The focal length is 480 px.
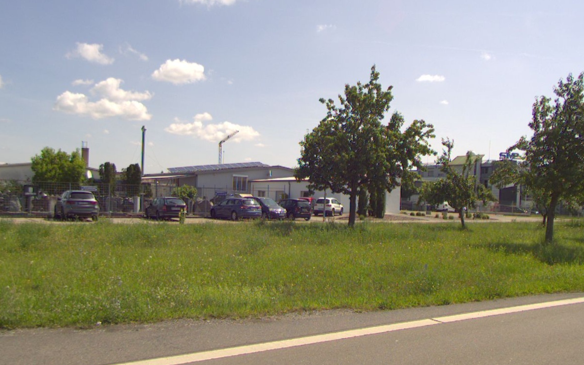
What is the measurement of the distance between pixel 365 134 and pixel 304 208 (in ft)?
56.6

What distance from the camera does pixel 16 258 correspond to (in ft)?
31.5

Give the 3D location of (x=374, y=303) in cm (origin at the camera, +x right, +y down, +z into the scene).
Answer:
(131, 186, 774)

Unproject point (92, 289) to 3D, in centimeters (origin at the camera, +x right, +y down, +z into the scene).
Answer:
(-319, 164, 754)

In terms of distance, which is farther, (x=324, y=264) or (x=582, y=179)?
(x=582, y=179)

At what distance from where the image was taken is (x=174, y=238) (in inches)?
523

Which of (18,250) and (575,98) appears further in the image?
(575,98)

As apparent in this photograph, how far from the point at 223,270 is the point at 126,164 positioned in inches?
1822

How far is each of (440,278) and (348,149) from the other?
10297 mm

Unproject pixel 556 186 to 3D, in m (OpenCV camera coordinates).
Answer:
(9.20, 0.16, 17.37)

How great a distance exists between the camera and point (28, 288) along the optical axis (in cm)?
753

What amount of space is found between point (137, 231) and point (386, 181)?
11430mm

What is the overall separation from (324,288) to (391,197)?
4929 cm

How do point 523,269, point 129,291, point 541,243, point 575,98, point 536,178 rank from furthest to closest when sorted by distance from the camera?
point 575,98 > point 536,178 > point 541,243 > point 523,269 > point 129,291

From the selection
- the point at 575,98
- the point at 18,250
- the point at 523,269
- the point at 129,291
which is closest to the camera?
the point at 129,291

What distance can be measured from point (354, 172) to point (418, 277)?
11.5 metres

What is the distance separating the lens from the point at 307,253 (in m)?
11.6

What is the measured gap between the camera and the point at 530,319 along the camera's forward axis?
22.6ft

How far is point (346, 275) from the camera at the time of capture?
1025 centimetres

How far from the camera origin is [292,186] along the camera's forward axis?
5811 cm

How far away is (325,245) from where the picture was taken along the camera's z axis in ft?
44.0

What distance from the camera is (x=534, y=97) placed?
59.7 feet

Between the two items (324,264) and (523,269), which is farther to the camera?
(523,269)
